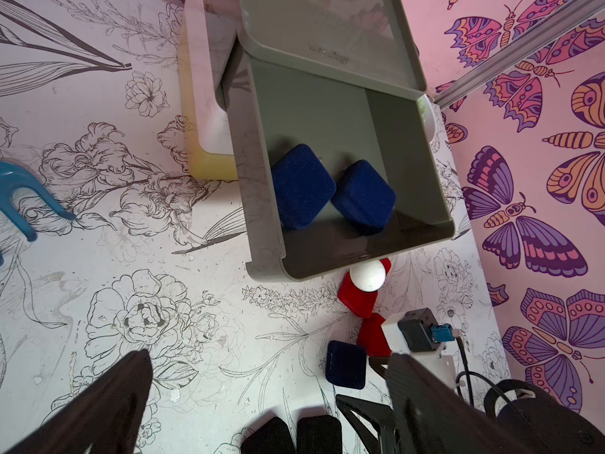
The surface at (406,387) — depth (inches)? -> Roughly 3.6in from the viewpoint.
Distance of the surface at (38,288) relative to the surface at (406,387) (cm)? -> approx 32.7cm
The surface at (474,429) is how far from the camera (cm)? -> Its depth is about 6.7cm.
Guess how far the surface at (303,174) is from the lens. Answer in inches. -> The depth is 8.3in.
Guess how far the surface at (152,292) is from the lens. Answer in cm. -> The surface at (152,292) sits about 27.8cm away.
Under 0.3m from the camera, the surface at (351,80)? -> Yes
